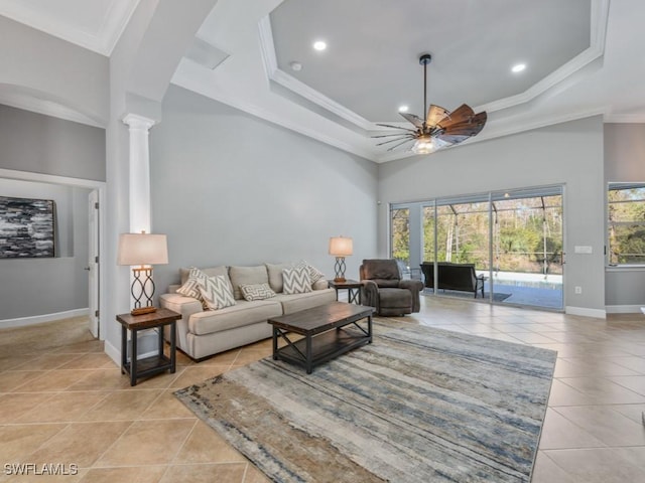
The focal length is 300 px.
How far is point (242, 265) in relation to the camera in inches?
184

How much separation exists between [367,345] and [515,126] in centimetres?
499

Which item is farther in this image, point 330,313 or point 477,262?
point 477,262

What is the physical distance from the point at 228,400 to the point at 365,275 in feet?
12.8

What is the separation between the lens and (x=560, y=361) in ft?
10.2

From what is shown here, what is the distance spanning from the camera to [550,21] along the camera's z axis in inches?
124

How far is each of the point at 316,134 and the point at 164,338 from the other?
4.43 m

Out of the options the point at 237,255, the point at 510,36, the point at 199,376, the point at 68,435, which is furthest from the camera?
the point at 237,255

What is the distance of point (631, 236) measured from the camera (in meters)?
5.30

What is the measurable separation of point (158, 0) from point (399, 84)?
132 inches

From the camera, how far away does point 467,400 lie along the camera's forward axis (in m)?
2.37

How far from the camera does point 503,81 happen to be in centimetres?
448

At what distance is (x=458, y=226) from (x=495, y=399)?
483 cm

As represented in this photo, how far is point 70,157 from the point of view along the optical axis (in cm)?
377

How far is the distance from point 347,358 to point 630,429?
2186mm

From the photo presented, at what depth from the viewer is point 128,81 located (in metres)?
2.80

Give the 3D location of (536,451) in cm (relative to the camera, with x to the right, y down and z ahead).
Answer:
(130, 128, 181)

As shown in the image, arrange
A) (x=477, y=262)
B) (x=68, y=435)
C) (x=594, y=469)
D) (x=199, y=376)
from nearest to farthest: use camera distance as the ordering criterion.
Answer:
(x=594, y=469)
(x=68, y=435)
(x=199, y=376)
(x=477, y=262)

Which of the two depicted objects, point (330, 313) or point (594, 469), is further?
point (330, 313)

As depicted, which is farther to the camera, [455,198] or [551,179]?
[455,198]

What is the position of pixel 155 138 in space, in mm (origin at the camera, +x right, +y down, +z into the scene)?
(-2081, -1289, 3707)

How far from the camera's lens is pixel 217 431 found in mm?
2008

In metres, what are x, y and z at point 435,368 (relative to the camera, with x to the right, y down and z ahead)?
(1.12, 1.26, 2.94)
